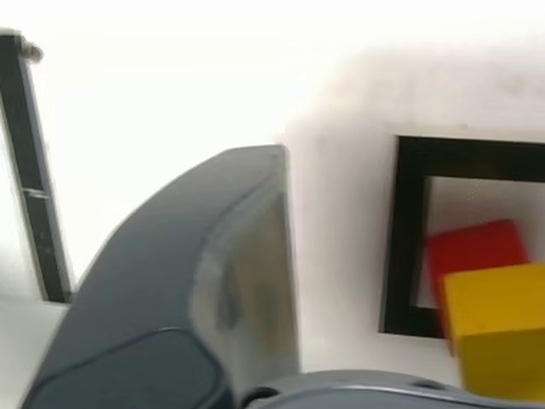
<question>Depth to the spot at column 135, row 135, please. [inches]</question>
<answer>Looks like 10.5 in.</answer>
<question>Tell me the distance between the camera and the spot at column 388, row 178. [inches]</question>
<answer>Close to 10.0 in.</answer>
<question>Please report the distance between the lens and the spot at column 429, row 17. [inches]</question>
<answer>The camera is 8.8 in from the spot at column 429, row 17.</answer>
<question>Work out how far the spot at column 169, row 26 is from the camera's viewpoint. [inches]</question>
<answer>The spot at column 169, row 26 sits about 9.5 in away.</answer>
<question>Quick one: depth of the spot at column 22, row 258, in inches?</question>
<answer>I'd say 12.2 in.</answer>
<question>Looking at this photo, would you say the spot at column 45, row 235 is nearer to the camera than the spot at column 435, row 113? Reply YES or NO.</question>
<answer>NO</answer>
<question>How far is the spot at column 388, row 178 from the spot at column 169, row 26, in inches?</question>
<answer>I'd say 4.6 in.</answer>
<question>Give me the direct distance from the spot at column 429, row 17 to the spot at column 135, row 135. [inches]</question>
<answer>About 5.6 in.</answer>
